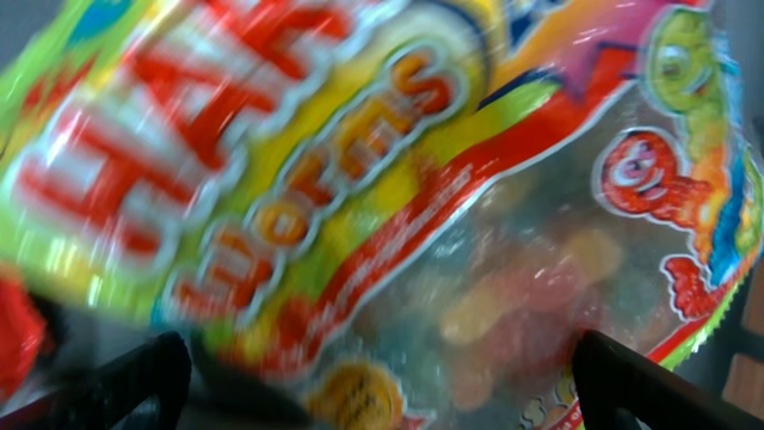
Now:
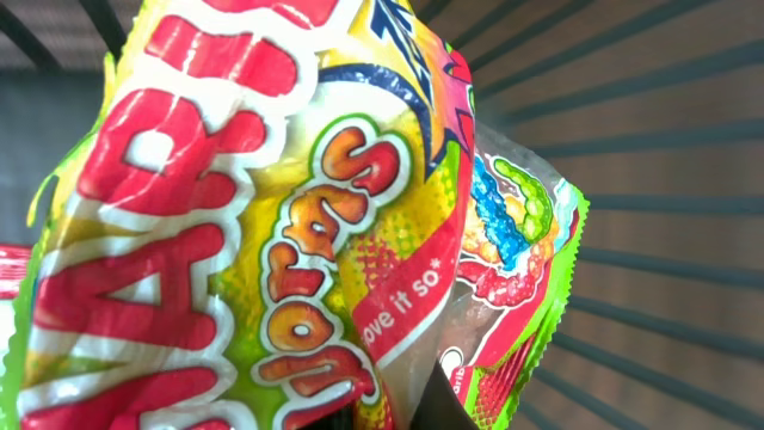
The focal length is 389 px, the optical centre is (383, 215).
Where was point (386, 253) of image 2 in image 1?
moved
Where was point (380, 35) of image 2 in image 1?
out of view
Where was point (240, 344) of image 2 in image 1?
moved
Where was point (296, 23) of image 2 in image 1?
out of view
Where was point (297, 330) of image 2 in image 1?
moved
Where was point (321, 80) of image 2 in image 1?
out of view
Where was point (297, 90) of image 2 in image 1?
out of view
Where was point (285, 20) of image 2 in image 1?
out of view
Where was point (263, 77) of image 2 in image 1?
out of view
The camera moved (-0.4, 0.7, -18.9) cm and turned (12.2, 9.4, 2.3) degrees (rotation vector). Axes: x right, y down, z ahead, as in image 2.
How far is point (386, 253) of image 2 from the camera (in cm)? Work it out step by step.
Match in image 1: it moved, so can't triangulate
Depth by eye ≈ 7.6 cm
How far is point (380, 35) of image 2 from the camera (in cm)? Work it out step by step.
Match in image 1: out of view, so can't triangulate
Depth by eye ≈ 7.6 cm
